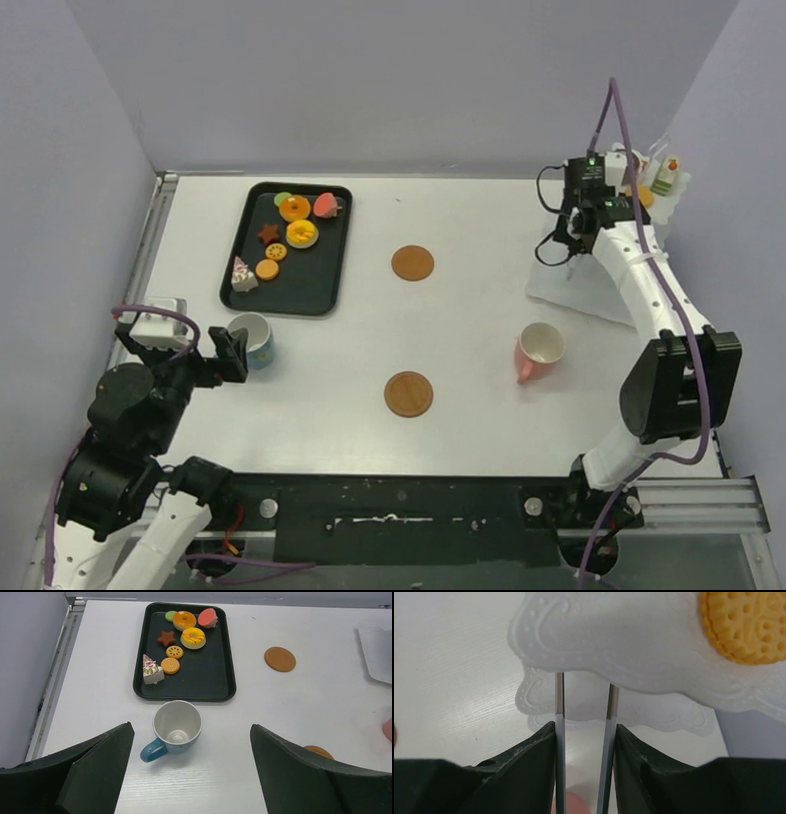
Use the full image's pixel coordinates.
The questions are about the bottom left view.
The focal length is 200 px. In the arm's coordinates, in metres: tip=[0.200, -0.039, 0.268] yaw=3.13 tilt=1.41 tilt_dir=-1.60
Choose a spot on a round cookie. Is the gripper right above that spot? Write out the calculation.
Round cookie: pixel (170, 665)
Spot straight below the gripper: (184, 783)
Offset right in the image: about -0.046 m
Offset up in the image: about 0.275 m
Image right, in the arm's axes = (cos(yaw), sin(yaw)) = (cos(3.13), sin(3.13)) = (-1.000, 0.012)
Image up, in the arm's axes = (-sin(yaw), cos(yaw)) = (-0.012, -1.000)
Move = offset right * image right + offset up * image up = -0.046 * (-1.000, 0.012) + 0.275 * (-0.012, -1.000) = (0.043, -0.276) m
Goal = tip + move = (0.200, -0.039) + (0.043, -0.276) = (0.243, -0.315) m
Distance to move = sqrt(0.043^2 + (-0.276)^2) = 0.279 m
Lined up (within 0.02 m)? 0.279 >= 0.02, so no
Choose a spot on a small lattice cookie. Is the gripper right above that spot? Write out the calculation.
Small lattice cookie: pixel (175, 651)
Spot straight below the gripper: (184, 783)
Offset right in the image: about -0.039 m
Offset up in the image: about 0.324 m
Image right, in the arm's axes = (cos(yaw), sin(yaw)) = (cos(3.13), sin(3.13)) = (-1.000, 0.012)
Image up, in the arm's axes = (-sin(yaw), cos(yaw)) = (-0.012, -1.000)
Move = offset right * image right + offset up * image up = -0.039 * (-1.000, 0.012) + 0.324 * (-0.012, -1.000) = (0.035, -0.324) m
Goal = tip + move = (0.200, -0.039) + (0.035, -0.324) = (0.235, -0.363) m
Distance to move = sqrt(0.035^2 + (-0.324)^2) = 0.326 m
Lined up (within 0.02 m)? 0.326 >= 0.02, so no
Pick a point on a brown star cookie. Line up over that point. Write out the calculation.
Brown star cookie: pixel (167, 637)
Spot straight below the gripper: (184, 783)
Offset right in the image: about -0.062 m
Offset up in the image: about 0.365 m
Image right, in the arm's axes = (cos(yaw), sin(yaw)) = (cos(3.13), sin(3.13)) = (-1.000, 0.012)
Image up, in the arm's axes = (-sin(yaw), cos(yaw)) = (-0.012, -1.000)
Move = offset right * image right + offset up * image up = -0.062 * (-1.000, 0.012) + 0.365 * (-0.012, -1.000) = (0.058, -0.366) m
Goal = tip + move = (0.200, -0.039) + (0.058, -0.366) = (0.258, -0.405) m
Distance to move = sqrt(0.058^2 + (-0.366)^2) = 0.371 m
Lined up already (within 0.02 m)? 0.371 >= 0.02, so no
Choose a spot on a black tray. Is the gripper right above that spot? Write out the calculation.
Black tray: pixel (231, 661)
Spot straight below the gripper: (184, 783)
Offset right in the image: about 0.108 m
Offset up in the image: about 0.296 m
Image right, in the arm's axes = (cos(yaw), sin(yaw)) = (cos(3.13), sin(3.13)) = (-1.000, 0.012)
Image up, in the arm's axes = (-sin(yaw), cos(yaw)) = (-0.012, -1.000)
Move = offset right * image right + offset up * image up = 0.108 * (-1.000, 0.012) + 0.296 * (-0.012, -1.000) = (-0.112, -0.295) m
Goal = tip + move = (0.200, -0.039) + (-0.112, -0.295) = (0.088, -0.334) m
Distance to move = sqrt((-0.112)^2 + (-0.295)^2) = 0.316 m
Lined up (within 0.02 m)? 0.316 >= 0.02, so no
